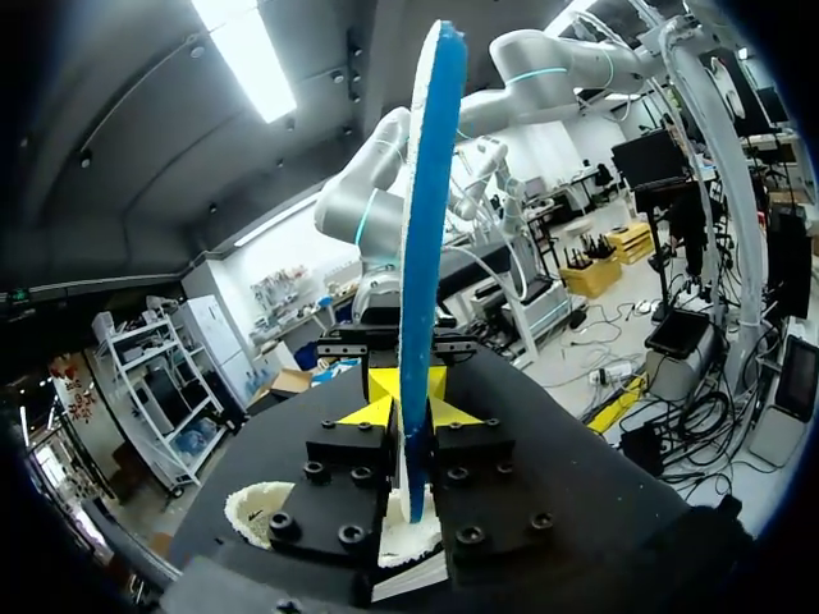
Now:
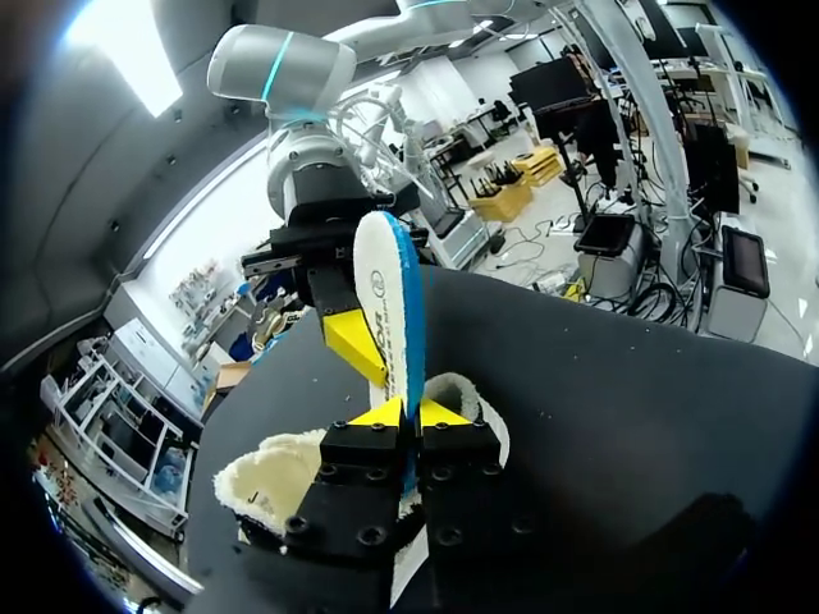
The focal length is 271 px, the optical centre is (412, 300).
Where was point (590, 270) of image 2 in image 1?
[655, 368]
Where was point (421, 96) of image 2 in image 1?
[529, 150]
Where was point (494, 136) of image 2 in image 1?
[595, 201]
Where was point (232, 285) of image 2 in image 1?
[315, 295]
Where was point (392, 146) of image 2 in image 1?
[494, 199]
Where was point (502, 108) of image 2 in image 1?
[605, 172]
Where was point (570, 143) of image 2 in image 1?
[664, 220]
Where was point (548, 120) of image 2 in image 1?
[644, 198]
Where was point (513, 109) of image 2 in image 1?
[615, 175]
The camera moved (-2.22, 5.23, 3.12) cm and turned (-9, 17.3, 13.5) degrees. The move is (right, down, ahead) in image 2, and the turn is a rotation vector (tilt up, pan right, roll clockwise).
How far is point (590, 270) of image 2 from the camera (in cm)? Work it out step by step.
Same point in image 1: (655, 368)
Lens distortion: too large to triangulate
Depth ≈ 83.8 cm
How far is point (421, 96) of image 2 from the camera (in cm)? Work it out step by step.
Same point in image 1: (529, 150)
Lens distortion: too large to triangulate
Depth ≈ 462.1 cm
